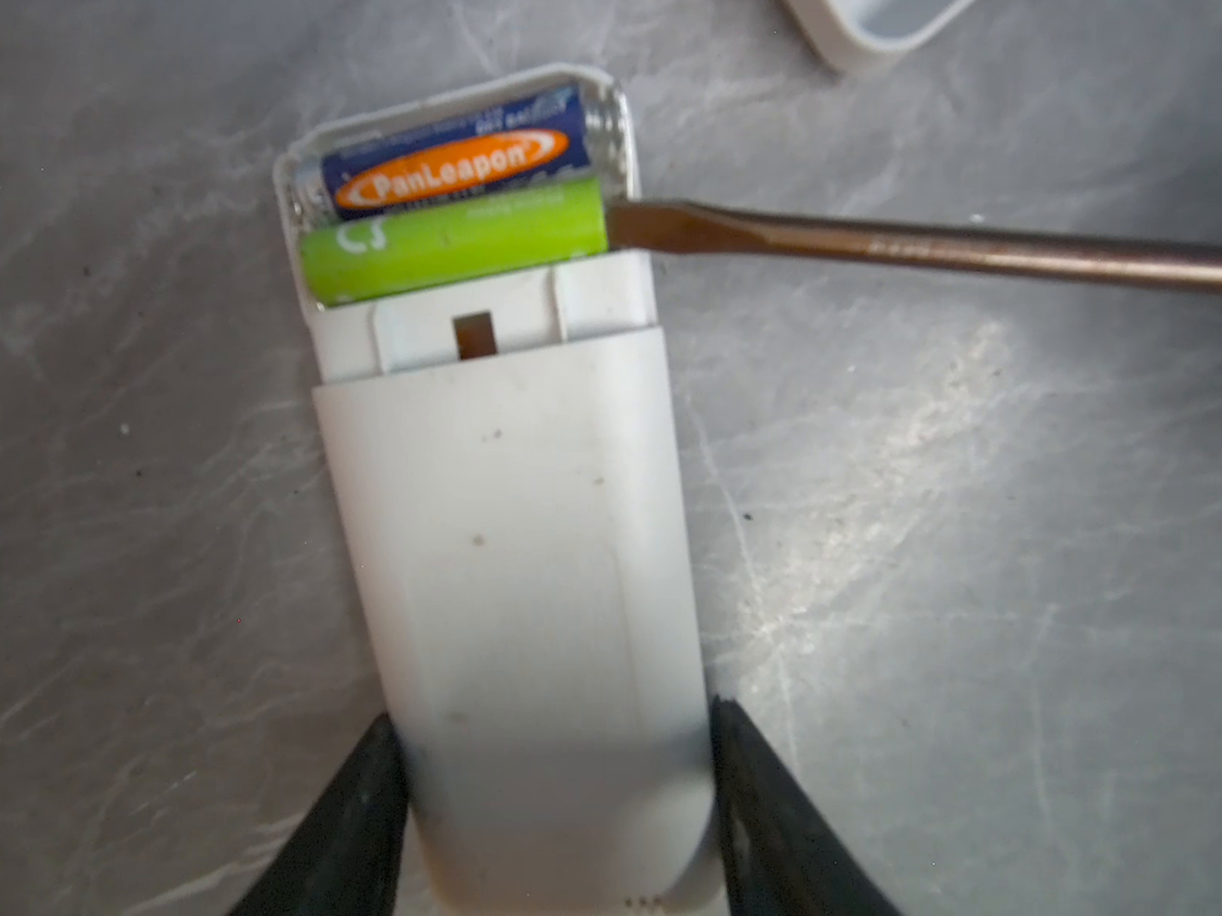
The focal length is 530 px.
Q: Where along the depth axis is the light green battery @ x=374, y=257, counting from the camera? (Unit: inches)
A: 2.9 inches, roughly.
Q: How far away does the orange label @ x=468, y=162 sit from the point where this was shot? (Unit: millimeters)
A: 72 millimeters.
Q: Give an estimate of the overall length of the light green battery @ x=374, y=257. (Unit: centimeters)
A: I make the light green battery @ x=374, y=257 about 4.3 centimeters.
